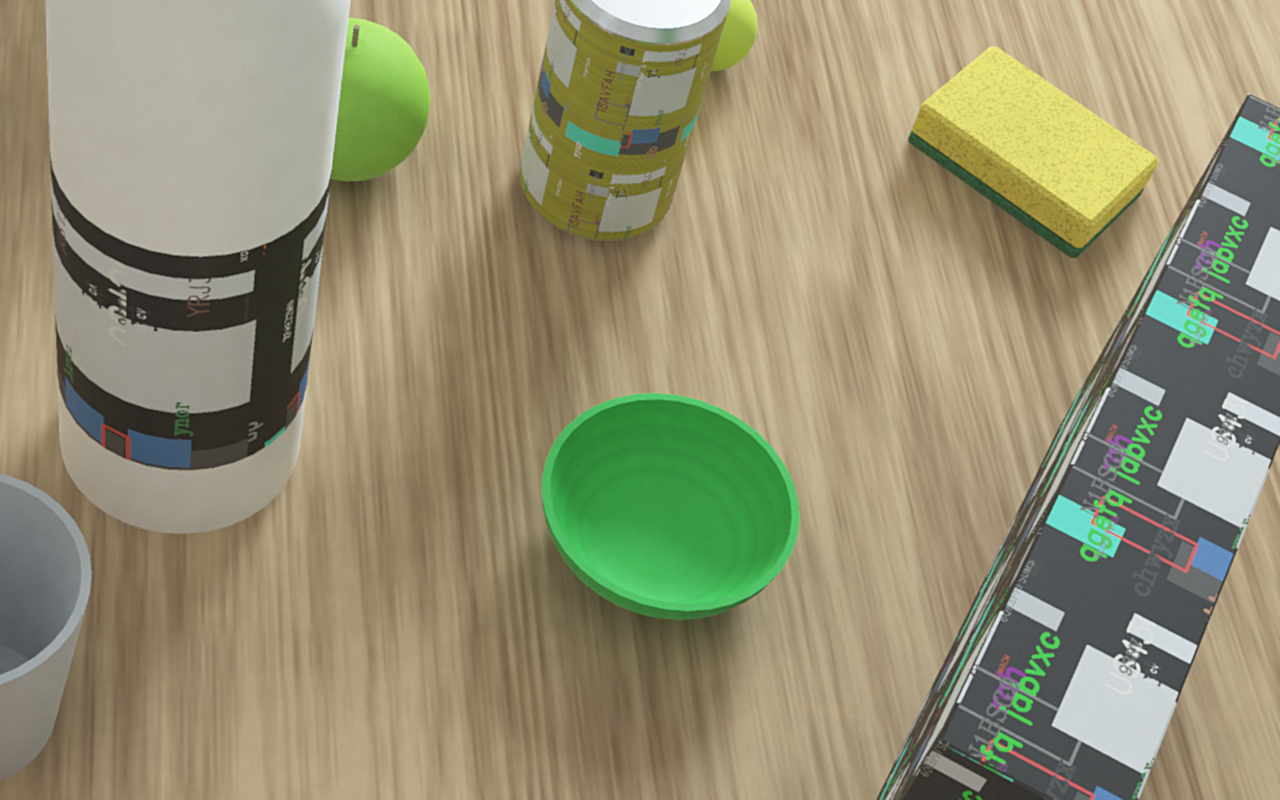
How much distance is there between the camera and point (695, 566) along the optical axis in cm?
83.0

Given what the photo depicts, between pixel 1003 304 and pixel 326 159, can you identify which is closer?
pixel 326 159

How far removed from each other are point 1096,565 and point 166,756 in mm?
323

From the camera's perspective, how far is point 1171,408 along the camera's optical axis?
2.175ft

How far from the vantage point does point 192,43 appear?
24.22 inches

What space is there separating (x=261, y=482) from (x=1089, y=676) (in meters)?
0.330

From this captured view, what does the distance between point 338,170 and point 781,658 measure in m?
0.266

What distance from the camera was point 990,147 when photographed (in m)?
0.967

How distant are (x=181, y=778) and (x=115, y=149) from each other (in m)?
0.222

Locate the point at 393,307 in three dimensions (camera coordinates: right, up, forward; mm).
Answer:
(-98, 37, 882)

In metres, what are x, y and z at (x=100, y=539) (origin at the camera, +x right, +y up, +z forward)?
(-0.193, -0.050, 0.793)

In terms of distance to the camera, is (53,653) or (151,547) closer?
(53,653)

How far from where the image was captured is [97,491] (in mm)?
794

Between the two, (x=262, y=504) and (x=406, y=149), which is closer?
(x=262, y=504)

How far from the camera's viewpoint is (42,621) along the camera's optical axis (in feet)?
2.412

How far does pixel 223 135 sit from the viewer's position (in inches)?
25.21

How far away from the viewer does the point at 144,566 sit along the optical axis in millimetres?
790
